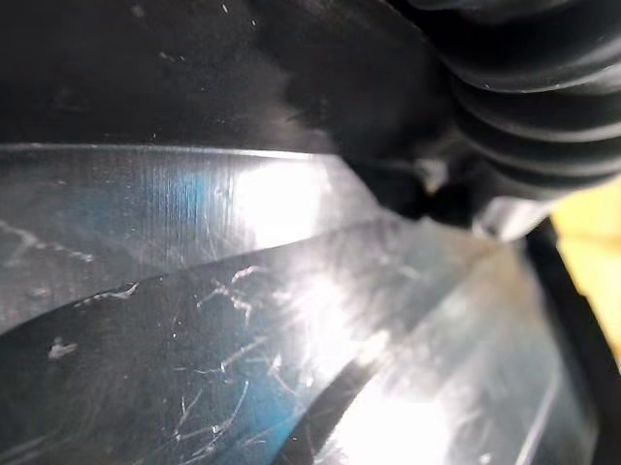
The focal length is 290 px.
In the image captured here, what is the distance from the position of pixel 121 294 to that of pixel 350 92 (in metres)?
0.09

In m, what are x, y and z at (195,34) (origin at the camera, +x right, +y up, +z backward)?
(-0.026, 0.045, -0.063)

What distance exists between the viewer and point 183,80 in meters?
0.06

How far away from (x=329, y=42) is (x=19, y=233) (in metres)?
0.08

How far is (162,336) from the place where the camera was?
6.5 centimetres

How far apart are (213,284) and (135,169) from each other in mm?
33

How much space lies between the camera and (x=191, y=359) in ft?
0.22

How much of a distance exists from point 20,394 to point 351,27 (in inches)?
3.86

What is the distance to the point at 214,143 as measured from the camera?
3.05 inches

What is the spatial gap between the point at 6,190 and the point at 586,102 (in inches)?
4.29

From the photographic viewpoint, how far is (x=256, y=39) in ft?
0.23

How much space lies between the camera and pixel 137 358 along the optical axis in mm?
61

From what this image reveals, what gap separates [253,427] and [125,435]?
1.08 inches

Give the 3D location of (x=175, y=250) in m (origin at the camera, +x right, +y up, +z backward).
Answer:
(-0.034, -0.002, -0.070)

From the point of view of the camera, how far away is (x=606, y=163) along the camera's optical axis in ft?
0.21

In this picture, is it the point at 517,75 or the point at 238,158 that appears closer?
the point at 517,75

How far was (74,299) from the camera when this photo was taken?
5.7 centimetres

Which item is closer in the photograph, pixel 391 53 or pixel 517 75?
pixel 517 75

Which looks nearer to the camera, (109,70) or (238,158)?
(109,70)

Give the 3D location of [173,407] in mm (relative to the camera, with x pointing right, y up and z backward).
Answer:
(-31, -36, -63)

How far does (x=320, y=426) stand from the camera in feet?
0.27
